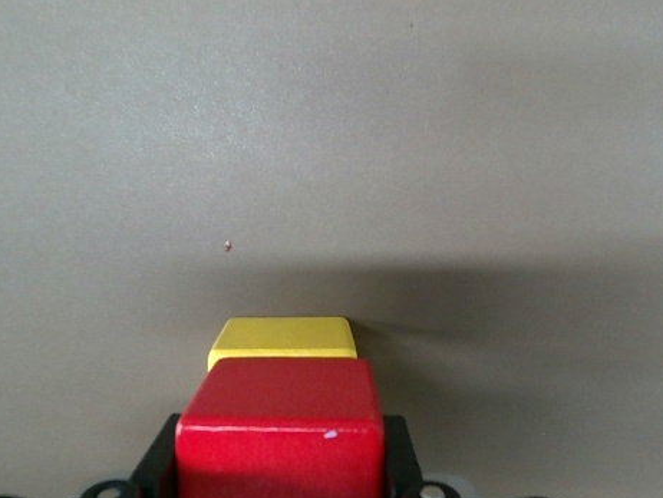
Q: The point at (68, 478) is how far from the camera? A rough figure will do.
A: 23 cm
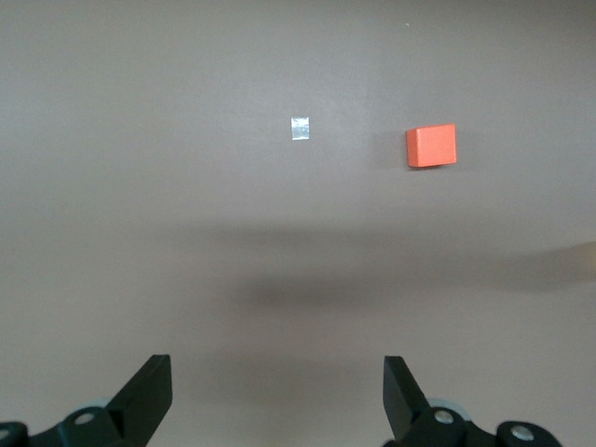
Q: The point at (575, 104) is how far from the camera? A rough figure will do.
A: 49 cm
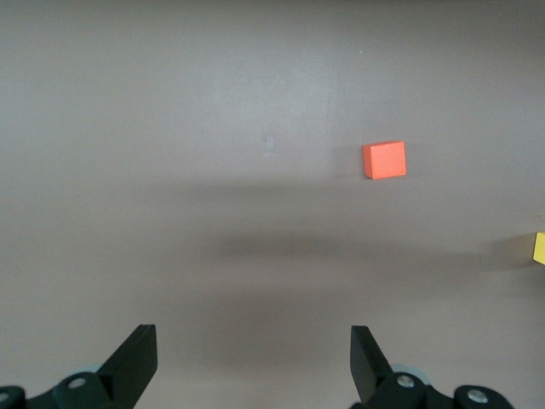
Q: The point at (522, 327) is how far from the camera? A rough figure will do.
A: 59 cm
